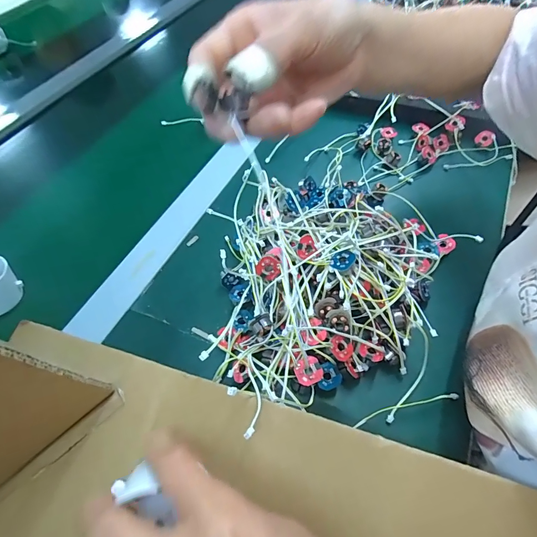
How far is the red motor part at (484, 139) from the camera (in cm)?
43.5
